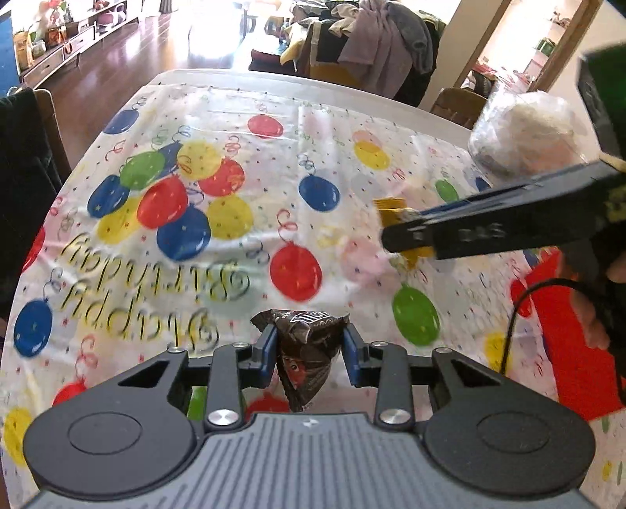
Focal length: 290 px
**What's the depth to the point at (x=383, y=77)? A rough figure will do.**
about 1.45 metres

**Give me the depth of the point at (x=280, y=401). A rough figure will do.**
about 0.16 metres

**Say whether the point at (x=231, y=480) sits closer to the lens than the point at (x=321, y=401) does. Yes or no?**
yes

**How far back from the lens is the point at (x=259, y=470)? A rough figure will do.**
about 0.04 metres

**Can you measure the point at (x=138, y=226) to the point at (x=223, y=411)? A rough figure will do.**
about 0.18 metres

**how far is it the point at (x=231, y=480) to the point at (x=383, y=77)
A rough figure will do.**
about 1.86 metres

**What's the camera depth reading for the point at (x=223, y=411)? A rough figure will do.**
about 0.06 metres

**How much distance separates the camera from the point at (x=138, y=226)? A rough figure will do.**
about 0.20 metres

